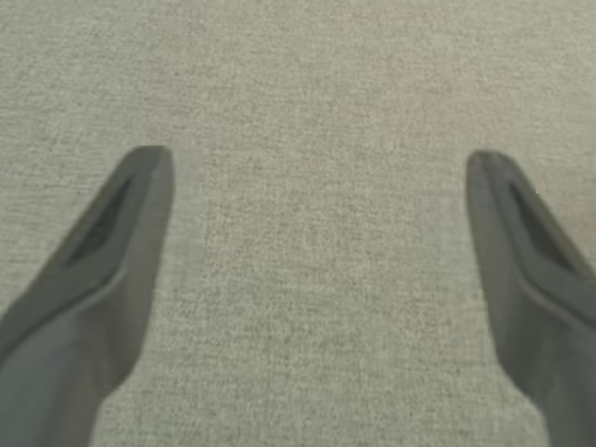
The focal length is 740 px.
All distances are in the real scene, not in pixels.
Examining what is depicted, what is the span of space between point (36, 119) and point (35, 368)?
8.28 inches

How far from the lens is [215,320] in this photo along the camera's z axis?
0.213 meters

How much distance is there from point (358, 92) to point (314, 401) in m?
0.138

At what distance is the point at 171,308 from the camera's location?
0.701 ft

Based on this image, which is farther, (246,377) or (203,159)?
(203,159)

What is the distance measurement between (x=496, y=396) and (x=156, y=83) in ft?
0.554

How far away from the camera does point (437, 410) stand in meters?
0.202

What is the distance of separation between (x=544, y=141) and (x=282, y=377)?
0.480 feet

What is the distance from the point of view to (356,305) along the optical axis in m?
0.221

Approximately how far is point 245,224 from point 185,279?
0.093 feet

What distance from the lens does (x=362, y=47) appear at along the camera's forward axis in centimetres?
31.8

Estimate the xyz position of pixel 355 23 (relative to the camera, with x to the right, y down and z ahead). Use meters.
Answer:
(0.027, -0.094, 0.335)

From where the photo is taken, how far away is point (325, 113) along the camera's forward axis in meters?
0.281

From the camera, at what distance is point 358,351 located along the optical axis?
0.211 meters

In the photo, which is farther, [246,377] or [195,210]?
[195,210]

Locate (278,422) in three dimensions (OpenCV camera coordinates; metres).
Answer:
(-0.005, 0.051, 0.196)

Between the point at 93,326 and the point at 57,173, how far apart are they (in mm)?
180

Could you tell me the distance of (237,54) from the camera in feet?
0.998

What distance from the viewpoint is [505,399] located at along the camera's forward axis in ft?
0.676

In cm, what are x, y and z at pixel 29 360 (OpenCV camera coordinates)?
(-2.5, 1.3, 7.0)

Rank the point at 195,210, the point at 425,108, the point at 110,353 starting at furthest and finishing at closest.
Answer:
the point at 425,108 → the point at 195,210 → the point at 110,353

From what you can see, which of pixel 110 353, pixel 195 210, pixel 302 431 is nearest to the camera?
pixel 110 353

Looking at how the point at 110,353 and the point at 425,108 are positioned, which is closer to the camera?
the point at 110,353
